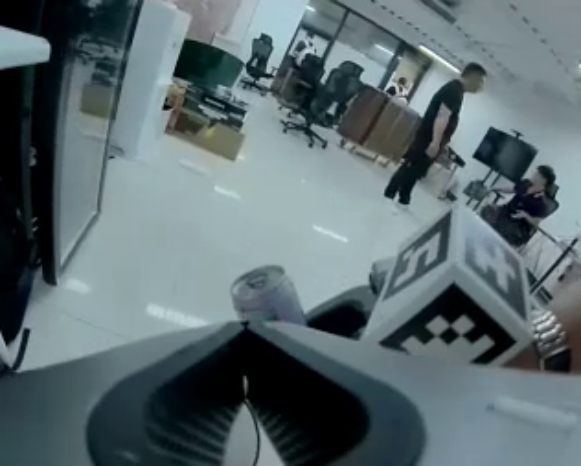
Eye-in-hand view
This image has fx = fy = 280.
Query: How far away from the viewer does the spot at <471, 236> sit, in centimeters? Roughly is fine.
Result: Close to 14 centimeters.
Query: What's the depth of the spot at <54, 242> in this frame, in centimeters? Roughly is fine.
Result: I'd say 55 centimeters.
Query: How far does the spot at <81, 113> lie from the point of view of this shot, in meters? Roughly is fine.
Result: Roughly 0.48 meters from the viewpoint.
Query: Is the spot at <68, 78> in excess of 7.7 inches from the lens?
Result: yes
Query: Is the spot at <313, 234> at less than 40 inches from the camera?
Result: no
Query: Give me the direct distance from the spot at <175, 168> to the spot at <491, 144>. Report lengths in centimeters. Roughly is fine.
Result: Roughly 509 centimeters.
